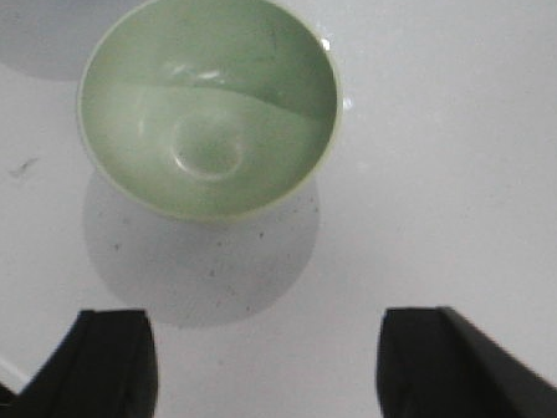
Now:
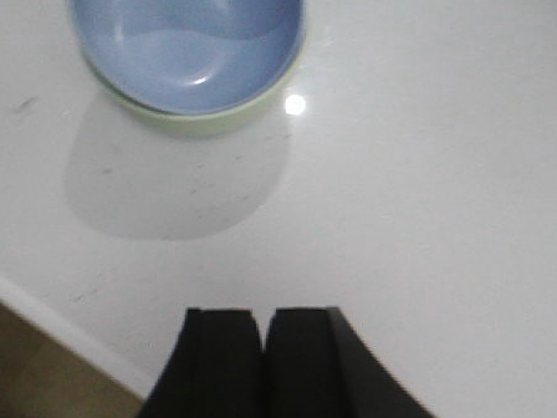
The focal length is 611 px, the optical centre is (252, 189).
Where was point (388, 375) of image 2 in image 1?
on the gripper
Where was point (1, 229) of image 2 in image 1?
[3, 316]
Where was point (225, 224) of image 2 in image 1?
[246, 313]
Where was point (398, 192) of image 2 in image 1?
[440, 277]
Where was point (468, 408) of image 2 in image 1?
out of view
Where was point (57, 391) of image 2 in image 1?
hidden
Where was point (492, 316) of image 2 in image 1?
out of view
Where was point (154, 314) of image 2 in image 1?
out of view
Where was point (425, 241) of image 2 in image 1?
hidden
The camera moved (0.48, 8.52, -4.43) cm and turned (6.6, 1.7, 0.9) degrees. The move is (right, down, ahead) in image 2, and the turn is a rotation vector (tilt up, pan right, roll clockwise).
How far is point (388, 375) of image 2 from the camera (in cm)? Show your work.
Same point in image 1: it moves with the camera, so can't triangulate
Depth by eye ≈ 9.1 cm
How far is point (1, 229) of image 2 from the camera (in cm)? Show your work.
Same point in image 1: (3, 316)
Lens distortion: small
Corrected for the turn = (3, 316) rotated by (-6.6, -1.7, -0.9) degrees = (-24, 398)
Disparity in y = 398 - 229 = 169 px
Pixels from centre = 398 - 189 = 209 px
Depth = (focal length · move down - pixels from centre · move ahead) / disparity = (611 · 8.52 - 209 · (-4.43)) / 169 = (5205.72 - (-925.87)) / 169 = 6131.59 / 169 = 36.3 cm
